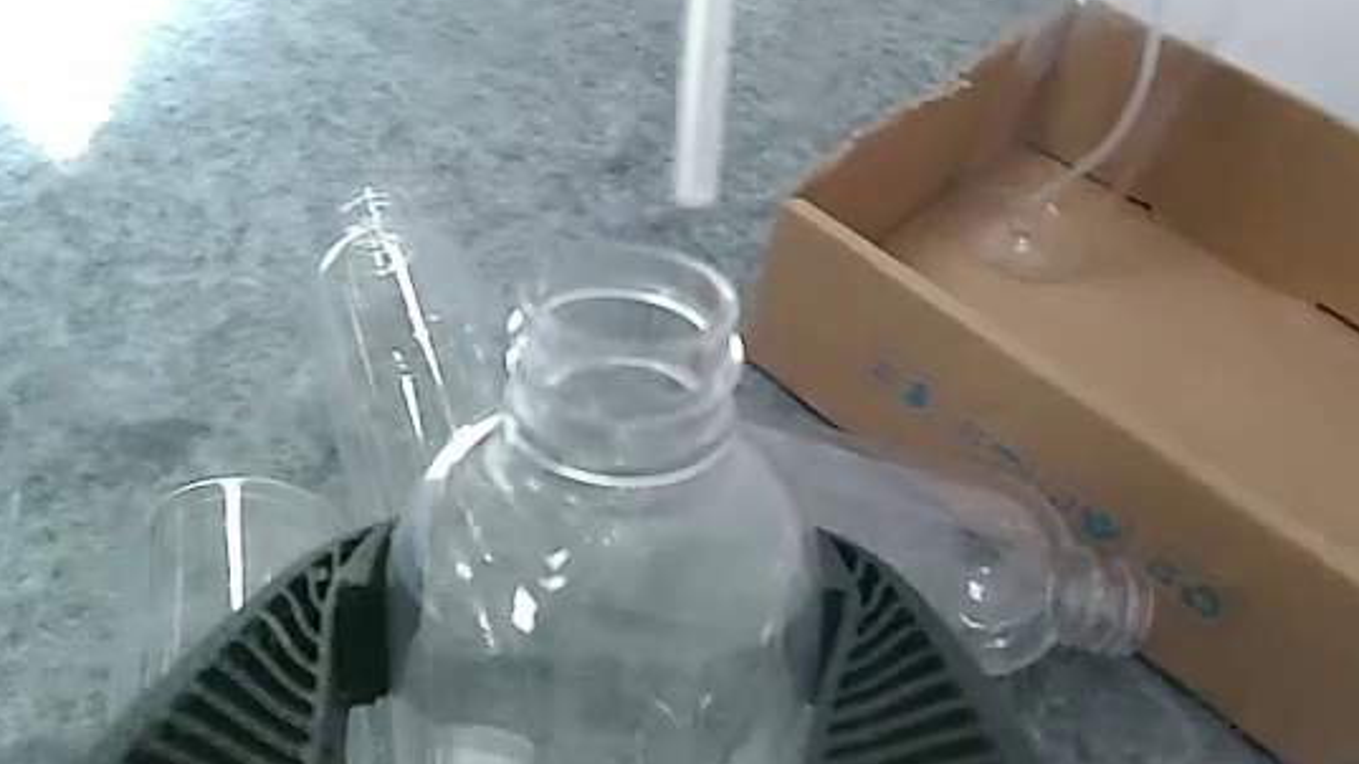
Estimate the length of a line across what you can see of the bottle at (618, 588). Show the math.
Real size ≈ 4.4 cm
Edge pixels: (388, 588), (818, 588)
Size in pixels = 818 − 388 = 430 px
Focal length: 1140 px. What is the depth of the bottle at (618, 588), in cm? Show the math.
Depth = focal length × real size ÷ size in pixels = 1140 × 4.4 ÷ 430 = 11.7 cm
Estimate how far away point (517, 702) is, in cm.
11.2
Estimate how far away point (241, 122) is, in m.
0.342
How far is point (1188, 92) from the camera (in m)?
0.332
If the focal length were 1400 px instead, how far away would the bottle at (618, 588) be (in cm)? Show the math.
Depth = focal length × real size ÷ size in pixels = 1400 × 4.4 ÷ 430 = 14.3 cm
